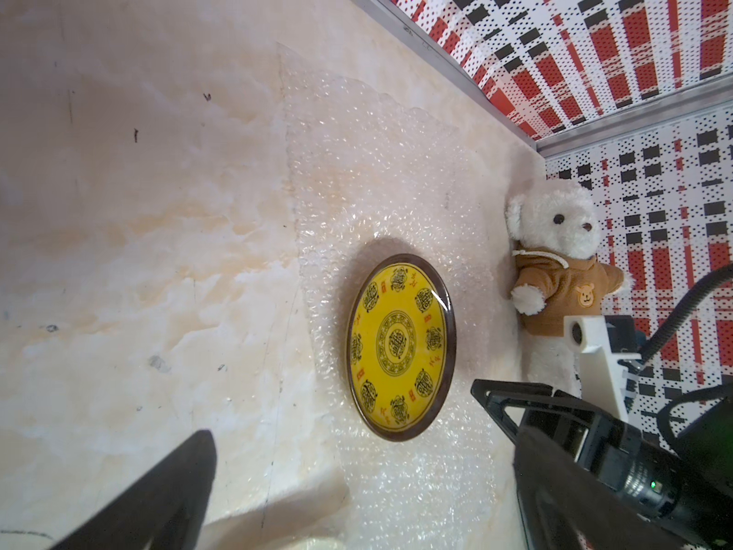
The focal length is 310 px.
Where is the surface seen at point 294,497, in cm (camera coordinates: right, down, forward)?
(-4.9, 14.0, 20.8)

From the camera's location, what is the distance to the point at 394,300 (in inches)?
11.51

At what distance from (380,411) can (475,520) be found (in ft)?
0.718

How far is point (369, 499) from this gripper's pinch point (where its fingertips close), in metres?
0.201

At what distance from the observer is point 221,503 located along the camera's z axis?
0.582ft

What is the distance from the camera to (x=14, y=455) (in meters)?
0.126

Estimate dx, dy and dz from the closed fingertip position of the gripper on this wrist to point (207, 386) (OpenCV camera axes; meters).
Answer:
(-0.090, 0.010, 0.081)

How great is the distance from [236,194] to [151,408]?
0.122 meters

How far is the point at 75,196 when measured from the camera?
14.4 centimetres

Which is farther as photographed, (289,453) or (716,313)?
(716,313)

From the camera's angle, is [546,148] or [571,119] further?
[546,148]

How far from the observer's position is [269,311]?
0.206m

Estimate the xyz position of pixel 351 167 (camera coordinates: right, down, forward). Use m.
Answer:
(-0.013, -0.087, 0.267)

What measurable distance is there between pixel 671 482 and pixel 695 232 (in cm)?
45.8

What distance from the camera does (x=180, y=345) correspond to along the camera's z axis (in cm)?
16.9

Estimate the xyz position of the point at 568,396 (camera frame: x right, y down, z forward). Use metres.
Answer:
(0.175, 0.099, 0.270)

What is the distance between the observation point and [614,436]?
240mm

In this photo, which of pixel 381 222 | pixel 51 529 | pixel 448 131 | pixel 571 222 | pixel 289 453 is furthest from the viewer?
pixel 571 222

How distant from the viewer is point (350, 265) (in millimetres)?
258

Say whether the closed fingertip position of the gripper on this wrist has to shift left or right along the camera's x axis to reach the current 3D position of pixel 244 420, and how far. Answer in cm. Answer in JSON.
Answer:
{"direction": "left", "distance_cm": 7.4}

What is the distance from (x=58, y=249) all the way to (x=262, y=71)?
0.521 feet

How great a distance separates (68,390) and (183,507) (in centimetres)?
10.2

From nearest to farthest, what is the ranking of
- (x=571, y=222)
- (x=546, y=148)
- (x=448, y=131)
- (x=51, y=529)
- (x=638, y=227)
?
(x=51, y=529) → (x=448, y=131) → (x=571, y=222) → (x=638, y=227) → (x=546, y=148)

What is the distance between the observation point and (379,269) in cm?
27.3

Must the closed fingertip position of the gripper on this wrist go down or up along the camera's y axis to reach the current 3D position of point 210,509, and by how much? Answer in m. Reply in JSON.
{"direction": "down", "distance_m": 0.074}

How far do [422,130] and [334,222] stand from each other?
171 mm

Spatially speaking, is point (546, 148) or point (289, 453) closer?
point (289, 453)
